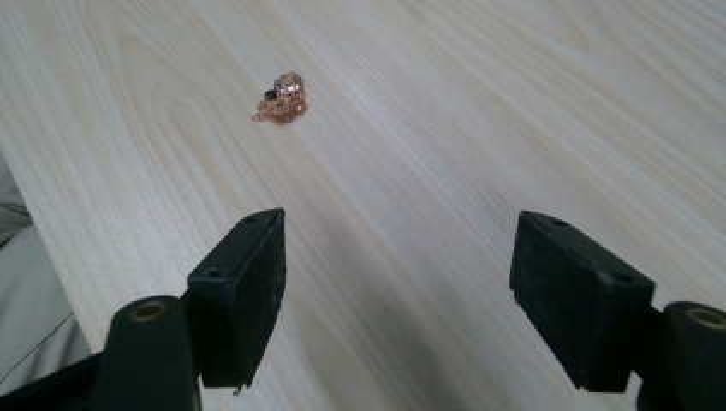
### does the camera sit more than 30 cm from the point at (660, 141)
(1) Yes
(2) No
2

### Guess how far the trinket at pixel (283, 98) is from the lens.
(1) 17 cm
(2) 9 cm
1

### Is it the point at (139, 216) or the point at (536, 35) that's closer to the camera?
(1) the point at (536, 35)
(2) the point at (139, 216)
2

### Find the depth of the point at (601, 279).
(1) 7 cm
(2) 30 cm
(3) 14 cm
1

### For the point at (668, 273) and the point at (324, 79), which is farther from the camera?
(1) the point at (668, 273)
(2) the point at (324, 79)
2

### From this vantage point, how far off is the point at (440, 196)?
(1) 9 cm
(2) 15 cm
2

